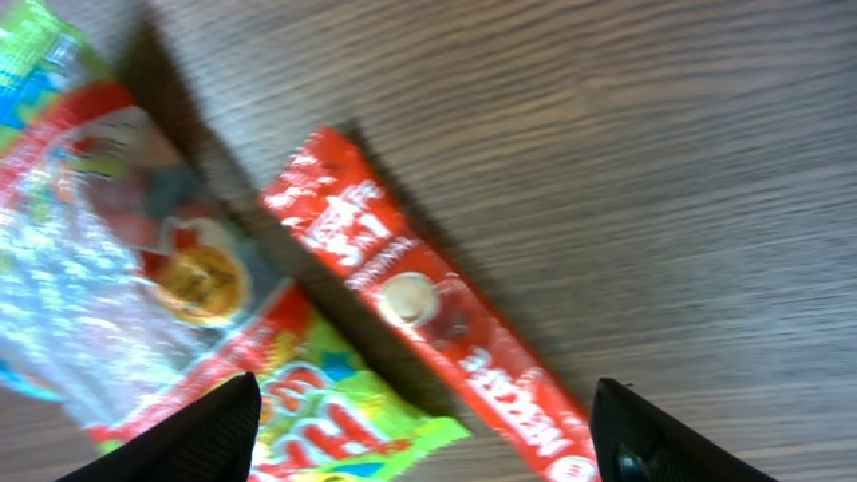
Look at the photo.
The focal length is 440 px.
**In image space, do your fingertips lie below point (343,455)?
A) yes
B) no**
B) no

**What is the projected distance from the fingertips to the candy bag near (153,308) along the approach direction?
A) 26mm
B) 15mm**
A) 26mm

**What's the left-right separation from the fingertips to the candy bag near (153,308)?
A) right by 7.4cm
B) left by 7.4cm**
B) left by 7.4cm

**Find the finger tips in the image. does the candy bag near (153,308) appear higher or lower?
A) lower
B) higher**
B) higher

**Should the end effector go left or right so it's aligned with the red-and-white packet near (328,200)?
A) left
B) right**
A) left

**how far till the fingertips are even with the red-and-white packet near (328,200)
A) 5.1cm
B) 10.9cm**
A) 5.1cm

